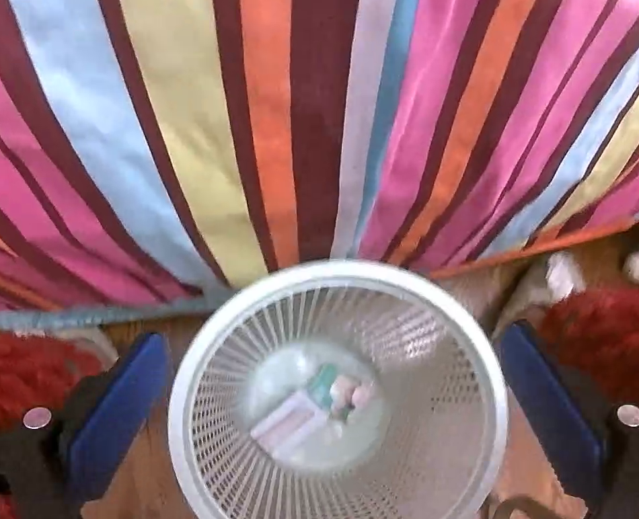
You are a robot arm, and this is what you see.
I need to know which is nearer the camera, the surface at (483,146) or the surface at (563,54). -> The surface at (563,54)
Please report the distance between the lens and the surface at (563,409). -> 7.4 cm
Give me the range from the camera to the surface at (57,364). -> 26.7 cm
